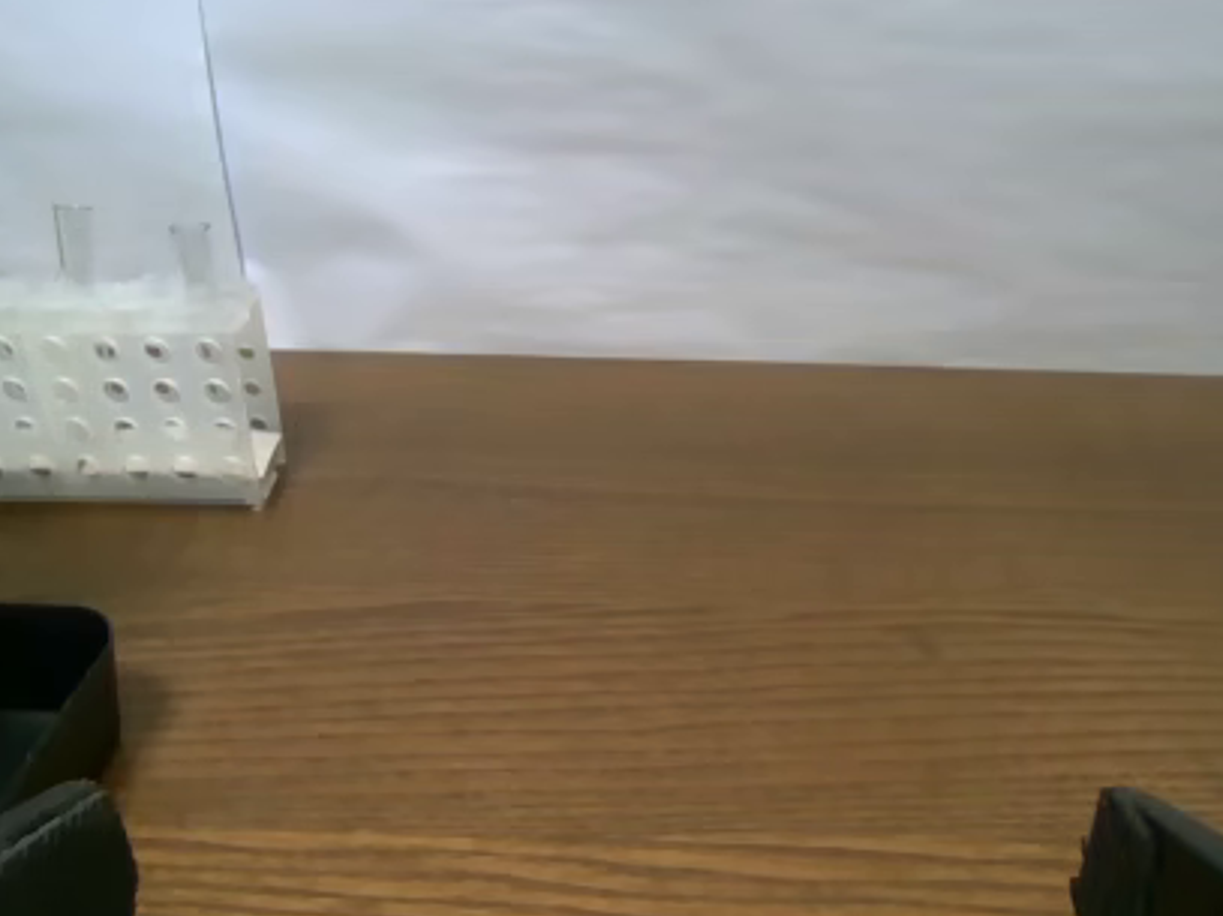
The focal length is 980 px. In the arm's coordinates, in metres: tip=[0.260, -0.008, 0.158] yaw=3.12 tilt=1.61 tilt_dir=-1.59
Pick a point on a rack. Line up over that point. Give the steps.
Rack: at (52, 400)
Where the gripper would land: below the picture
Error right in the picture ≈ -0.265 m
Error up in the picture ≈ 0.318 m
Picture right, in the arm's axes = (cos(yaw), sin(yaw)) = (cos(3.12), sin(3.12)) = (-1.000, 0.022)
Picture up, in the arm's axes = (-sin(yaw), cos(yaw)) = (-0.022, -1.000)
Move = error right × picture right + error up × picture up = -0.265 × (-1.000, 0.022) + 0.318 × (-0.022, -1.000) = (0.258, -0.324) m
Goal = tip + move = (0.260, -0.008) + (0.258, -0.324) = (0.518, -0.332) m
Distance to move = √(0.258² + (-0.324)²) = 0.414 m
Lined up before moving (within 0.02 m)? 0.414 ≥ 0.02, so no
